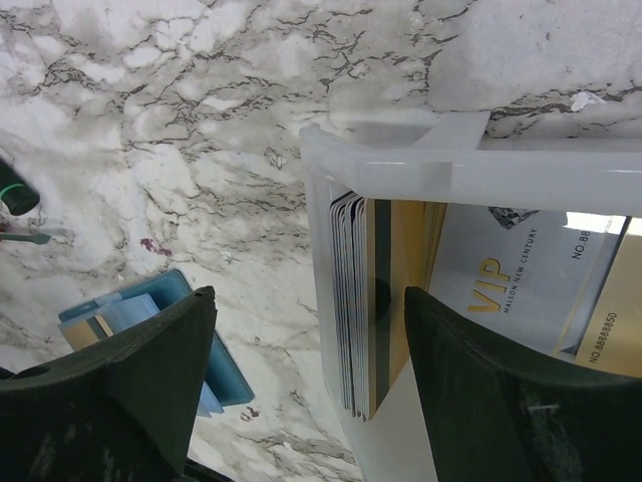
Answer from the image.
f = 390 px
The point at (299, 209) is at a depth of 7.5 in.
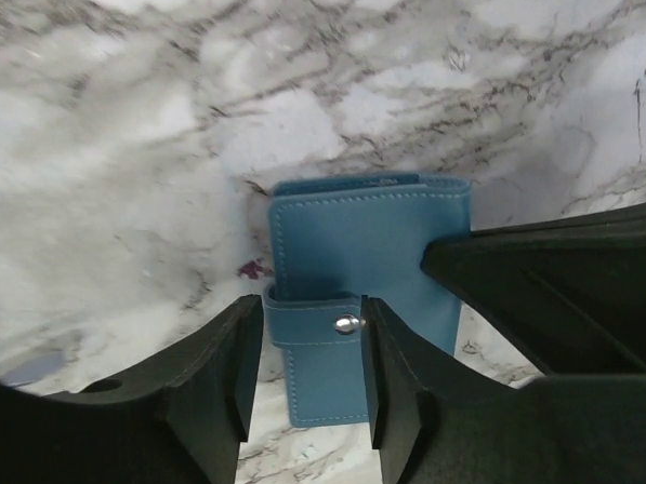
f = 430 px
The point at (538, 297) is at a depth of 5.7 in.
